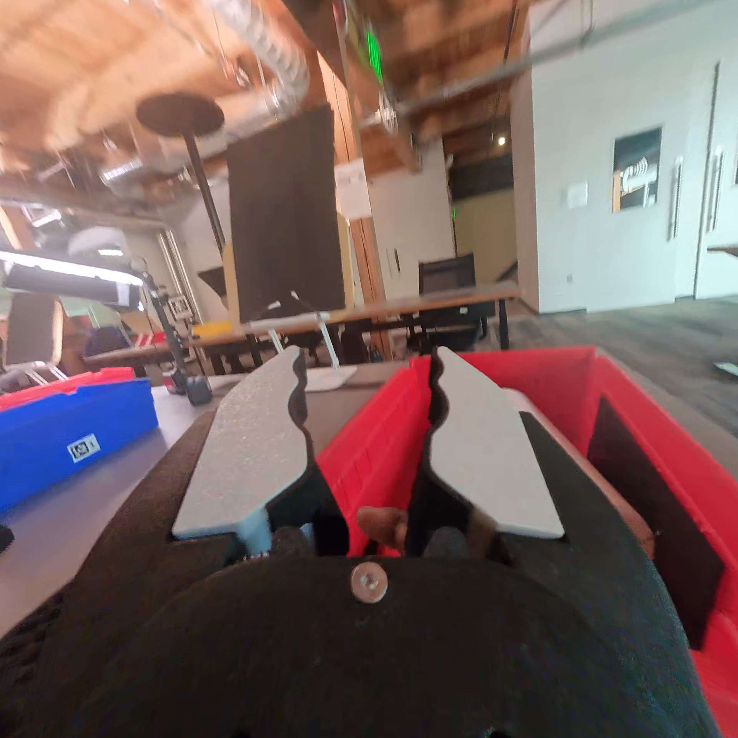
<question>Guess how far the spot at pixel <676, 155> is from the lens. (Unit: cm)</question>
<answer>344.8</answer>
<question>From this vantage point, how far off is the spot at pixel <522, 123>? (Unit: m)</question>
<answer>4.201</answer>
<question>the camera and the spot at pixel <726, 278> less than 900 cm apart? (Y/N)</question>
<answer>Y</answer>
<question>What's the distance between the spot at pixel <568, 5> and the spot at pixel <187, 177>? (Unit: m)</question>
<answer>4.786</answer>
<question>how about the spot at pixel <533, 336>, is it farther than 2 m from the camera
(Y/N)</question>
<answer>Y</answer>
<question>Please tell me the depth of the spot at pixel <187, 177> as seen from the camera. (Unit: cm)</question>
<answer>412.1</answer>
